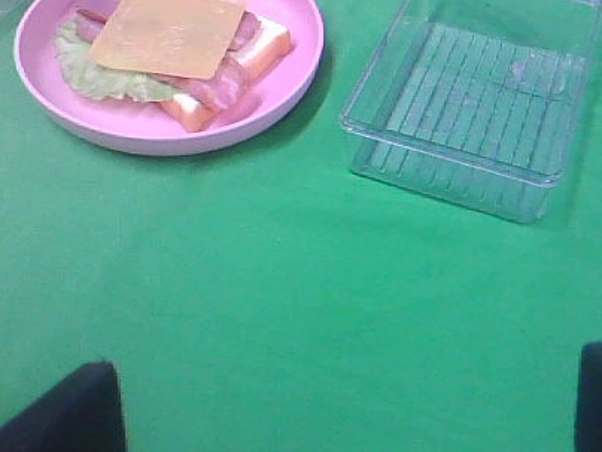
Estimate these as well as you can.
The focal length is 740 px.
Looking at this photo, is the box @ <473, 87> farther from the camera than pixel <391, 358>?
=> yes
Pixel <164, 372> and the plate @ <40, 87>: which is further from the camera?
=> I think the plate @ <40, 87>.
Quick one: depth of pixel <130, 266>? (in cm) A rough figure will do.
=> It's about 43 cm away.
